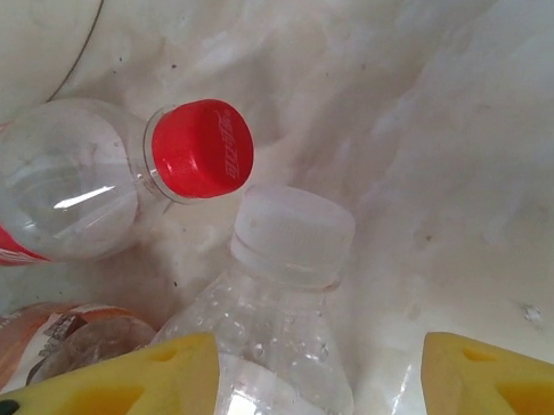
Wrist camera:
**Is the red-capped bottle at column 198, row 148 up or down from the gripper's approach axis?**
up

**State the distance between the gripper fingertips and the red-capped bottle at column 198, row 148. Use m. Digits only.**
0.067

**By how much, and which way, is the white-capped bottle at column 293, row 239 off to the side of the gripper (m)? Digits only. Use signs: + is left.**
0.007

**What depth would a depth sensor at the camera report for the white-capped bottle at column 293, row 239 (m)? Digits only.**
0.110

